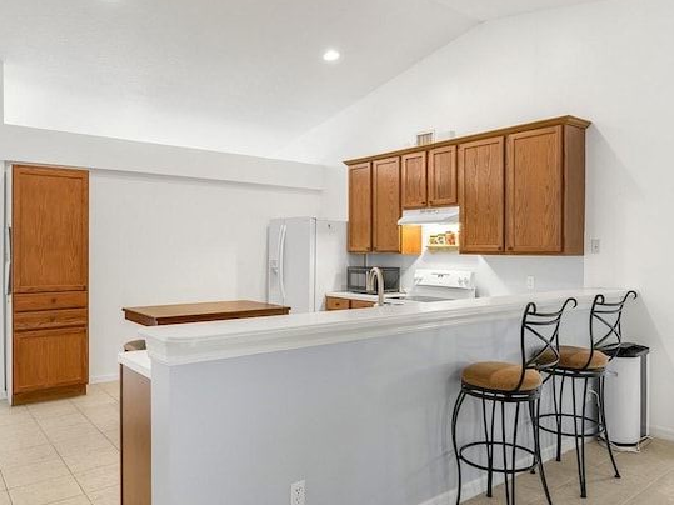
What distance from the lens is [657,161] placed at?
3.82 metres

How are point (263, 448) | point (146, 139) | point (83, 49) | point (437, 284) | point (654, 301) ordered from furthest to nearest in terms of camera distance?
point (146, 139)
point (437, 284)
point (83, 49)
point (654, 301)
point (263, 448)

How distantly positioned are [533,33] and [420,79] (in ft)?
4.53

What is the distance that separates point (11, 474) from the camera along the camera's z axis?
3.33m

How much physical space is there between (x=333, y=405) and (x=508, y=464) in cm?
147

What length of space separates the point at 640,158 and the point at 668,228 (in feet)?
1.86

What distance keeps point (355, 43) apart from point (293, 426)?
4.09 metres

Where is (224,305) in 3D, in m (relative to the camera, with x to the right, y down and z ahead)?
(-0.94, 0.45, 4.50)

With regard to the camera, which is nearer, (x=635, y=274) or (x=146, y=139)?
(x=635, y=274)

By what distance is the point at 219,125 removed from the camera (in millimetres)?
6578

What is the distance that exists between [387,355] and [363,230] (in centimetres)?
370

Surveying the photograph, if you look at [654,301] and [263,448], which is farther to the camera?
[654,301]

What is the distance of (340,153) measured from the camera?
22.4 feet

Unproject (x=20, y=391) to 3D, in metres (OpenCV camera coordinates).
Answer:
(-2.76, 1.22, 4.75)

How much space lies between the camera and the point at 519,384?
250 cm

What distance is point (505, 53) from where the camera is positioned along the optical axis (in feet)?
16.0

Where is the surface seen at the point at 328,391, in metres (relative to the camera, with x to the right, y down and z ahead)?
(-0.04, 0.60, 2.29)

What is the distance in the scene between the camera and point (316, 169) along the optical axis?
7033 millimetres

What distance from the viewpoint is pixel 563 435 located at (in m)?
3.21

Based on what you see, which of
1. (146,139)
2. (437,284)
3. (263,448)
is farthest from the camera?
(146,139)

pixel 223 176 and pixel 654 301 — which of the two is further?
pixel 223 176

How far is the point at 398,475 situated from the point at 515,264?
281 centimetres

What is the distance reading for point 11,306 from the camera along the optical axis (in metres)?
4.75
